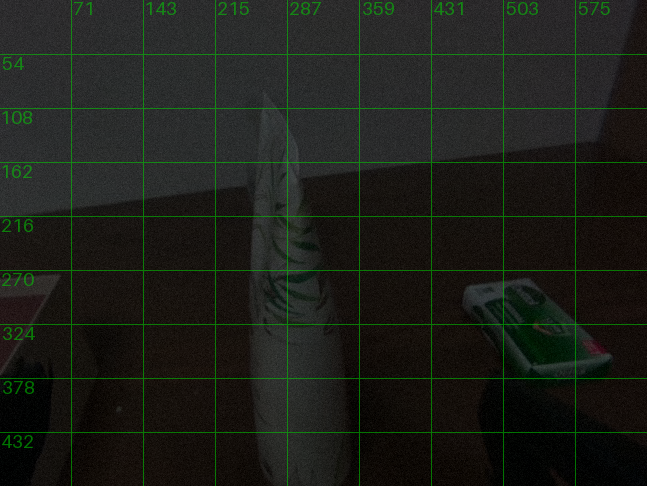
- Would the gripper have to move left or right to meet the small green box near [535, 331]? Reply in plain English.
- I'm going with right.
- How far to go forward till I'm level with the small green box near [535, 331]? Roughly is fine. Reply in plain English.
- 17 cm forward.
